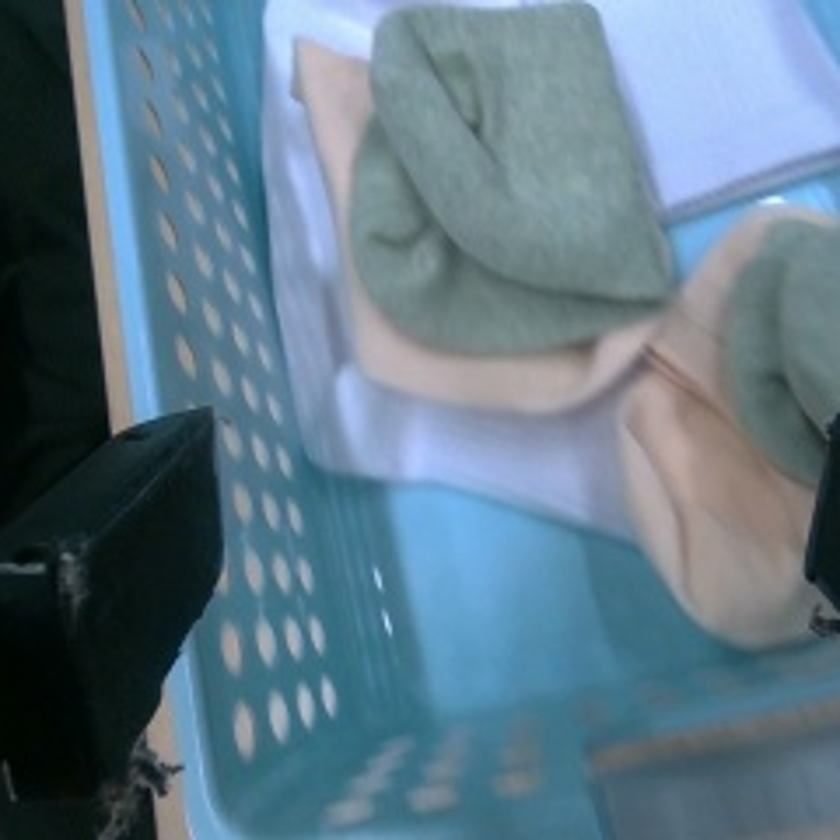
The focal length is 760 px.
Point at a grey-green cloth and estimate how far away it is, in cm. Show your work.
Location: (509, 250)
Endpoints: (353, 183), (640, 175)
Size in the image = √((640 - 353)² + (183 - 175)²) = 287 px
Real size ≈ 7.0 cm
Distance = focal length · real size / size in the image = 760 · 7.0 / 287 = 18.5 cm
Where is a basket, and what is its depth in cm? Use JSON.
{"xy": [442, 642], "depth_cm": 20.2}
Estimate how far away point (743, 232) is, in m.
0.21
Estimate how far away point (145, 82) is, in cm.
17.7
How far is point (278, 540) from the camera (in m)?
0.18
